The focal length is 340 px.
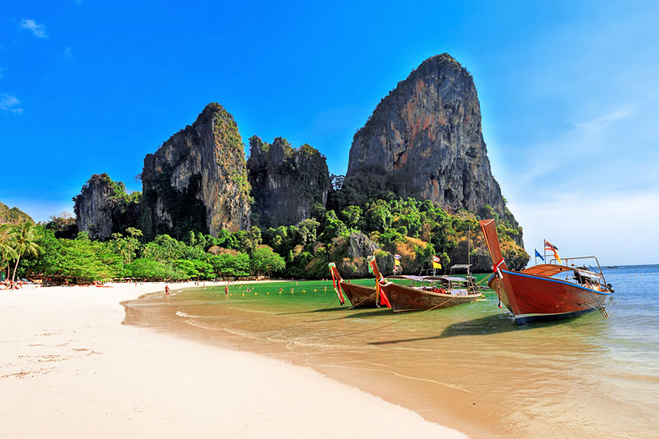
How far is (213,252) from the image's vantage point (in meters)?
65.4

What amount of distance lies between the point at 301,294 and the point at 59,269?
2431 cm

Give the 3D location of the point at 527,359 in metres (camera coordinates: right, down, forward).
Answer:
(4.58, 3.23, 7.84)

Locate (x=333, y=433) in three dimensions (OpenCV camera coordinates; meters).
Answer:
(0.04, 2.44, 3.88)

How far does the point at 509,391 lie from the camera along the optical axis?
5711 mm

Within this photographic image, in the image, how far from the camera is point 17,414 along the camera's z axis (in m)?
3.84

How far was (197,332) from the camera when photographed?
12078mm

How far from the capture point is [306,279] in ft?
230

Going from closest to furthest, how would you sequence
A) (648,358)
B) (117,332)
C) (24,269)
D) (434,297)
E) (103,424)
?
(103,424) → (648,358) → (117,332) → (434,297) → (24,269)

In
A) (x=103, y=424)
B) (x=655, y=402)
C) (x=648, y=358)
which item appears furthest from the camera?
(x=648, y=358)

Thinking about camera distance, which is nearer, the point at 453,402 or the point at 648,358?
the point at 453,402

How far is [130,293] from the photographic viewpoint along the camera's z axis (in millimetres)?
31281

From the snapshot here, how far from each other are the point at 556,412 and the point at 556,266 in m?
11.3

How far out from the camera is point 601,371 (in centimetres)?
682

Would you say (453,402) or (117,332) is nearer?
(453,402)

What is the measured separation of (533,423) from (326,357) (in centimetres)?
466

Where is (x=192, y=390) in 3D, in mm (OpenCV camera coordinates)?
(-2075, 2585, 5133)

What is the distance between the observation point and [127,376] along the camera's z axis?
5.72 metres

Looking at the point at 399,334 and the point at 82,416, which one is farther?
the point at 399,334

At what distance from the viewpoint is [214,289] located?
42.8 meters

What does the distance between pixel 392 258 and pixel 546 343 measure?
55.3 m

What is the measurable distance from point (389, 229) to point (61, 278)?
184 feet

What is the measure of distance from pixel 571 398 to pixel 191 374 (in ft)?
20.9
